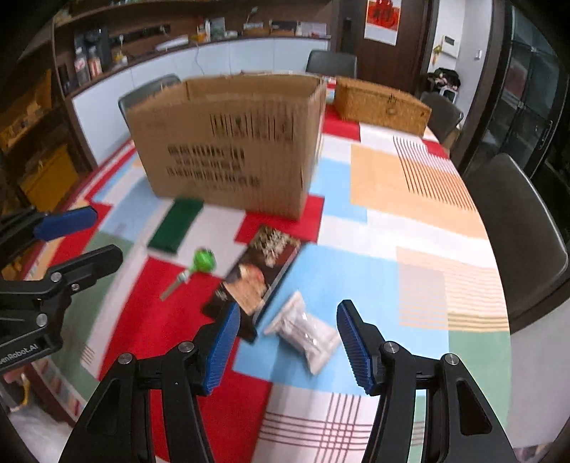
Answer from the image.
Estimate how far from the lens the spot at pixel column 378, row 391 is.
6.1 centimetres
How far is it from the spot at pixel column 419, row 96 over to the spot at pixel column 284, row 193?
231.3 centimetres
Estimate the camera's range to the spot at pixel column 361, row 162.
35.3 centimetres
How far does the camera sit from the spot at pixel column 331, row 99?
57.8 centimetres
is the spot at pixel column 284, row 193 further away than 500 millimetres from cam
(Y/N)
N
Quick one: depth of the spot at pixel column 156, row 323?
18.7 centimetres
